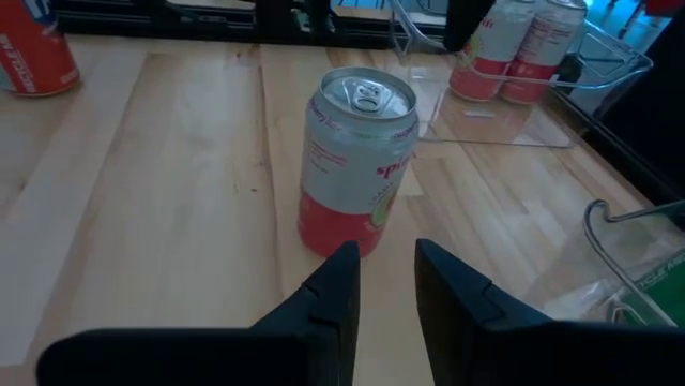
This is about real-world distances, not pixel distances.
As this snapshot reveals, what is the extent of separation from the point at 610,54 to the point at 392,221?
0.359 metres

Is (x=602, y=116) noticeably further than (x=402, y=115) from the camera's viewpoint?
Yes

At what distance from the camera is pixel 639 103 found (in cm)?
38.2

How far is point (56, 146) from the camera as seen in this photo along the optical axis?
11.72 inches

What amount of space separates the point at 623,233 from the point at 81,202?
1.530ft

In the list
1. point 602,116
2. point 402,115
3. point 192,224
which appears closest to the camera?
point 402,115

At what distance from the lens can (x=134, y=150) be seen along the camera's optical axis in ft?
1.013

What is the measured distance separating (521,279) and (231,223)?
0.229m

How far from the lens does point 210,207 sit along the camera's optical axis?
276mm

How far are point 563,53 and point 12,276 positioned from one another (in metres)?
0.550

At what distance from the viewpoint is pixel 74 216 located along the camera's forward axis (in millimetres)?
252

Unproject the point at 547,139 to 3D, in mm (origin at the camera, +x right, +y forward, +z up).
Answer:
(242, 418, 67)

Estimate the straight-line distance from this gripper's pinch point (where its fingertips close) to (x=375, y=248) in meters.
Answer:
0.164

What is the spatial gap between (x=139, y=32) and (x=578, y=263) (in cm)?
56.1

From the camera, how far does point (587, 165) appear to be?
39.8 cm

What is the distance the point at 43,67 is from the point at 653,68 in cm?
60.6

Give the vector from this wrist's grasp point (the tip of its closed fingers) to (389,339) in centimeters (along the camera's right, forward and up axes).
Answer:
(1.7, 11.3, -7.3)

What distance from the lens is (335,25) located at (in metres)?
0.523

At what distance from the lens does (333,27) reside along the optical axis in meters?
0.515

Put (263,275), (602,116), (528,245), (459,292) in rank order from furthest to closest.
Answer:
(602,116) > (528,245) > (263,275) > (459,292)

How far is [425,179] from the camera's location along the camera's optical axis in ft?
1.108

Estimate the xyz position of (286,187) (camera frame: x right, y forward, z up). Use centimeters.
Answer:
(-5.2, 30.4, 0.7)

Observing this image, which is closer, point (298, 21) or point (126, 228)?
point (126, 228)

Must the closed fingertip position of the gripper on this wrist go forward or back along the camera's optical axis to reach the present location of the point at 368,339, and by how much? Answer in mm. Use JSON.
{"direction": "forward", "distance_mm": 112}

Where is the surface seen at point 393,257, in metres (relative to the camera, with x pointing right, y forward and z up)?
(0.036, 0.267, -0.048)

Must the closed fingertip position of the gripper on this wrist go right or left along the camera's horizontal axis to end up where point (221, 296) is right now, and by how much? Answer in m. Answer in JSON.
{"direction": "left", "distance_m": 0.092}

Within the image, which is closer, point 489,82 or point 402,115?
point 402,115
